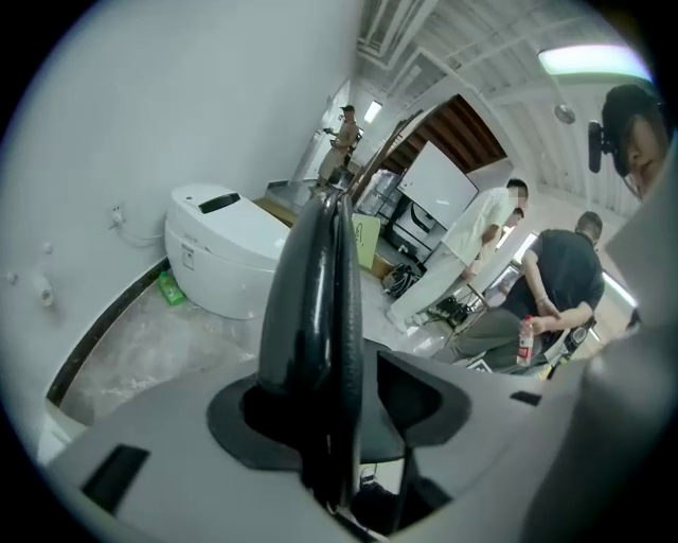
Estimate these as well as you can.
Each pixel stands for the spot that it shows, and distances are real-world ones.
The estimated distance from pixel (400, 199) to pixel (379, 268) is 1.52 m.
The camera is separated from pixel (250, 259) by 0.53 m.
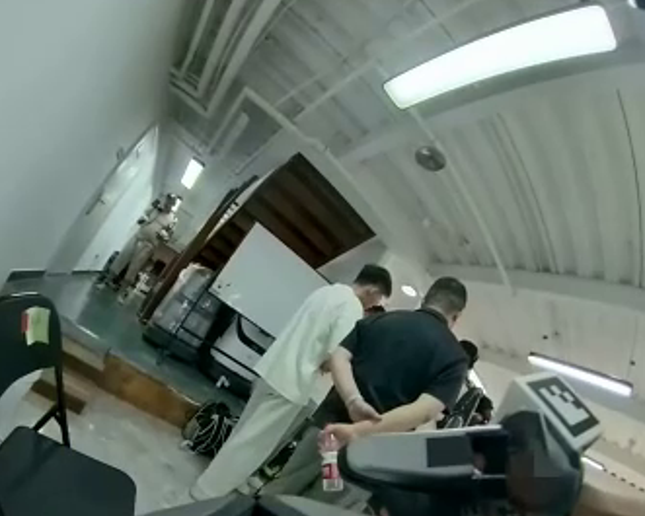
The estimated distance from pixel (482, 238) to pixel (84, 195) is 3.78 m.
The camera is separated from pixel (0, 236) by 1.22 m.
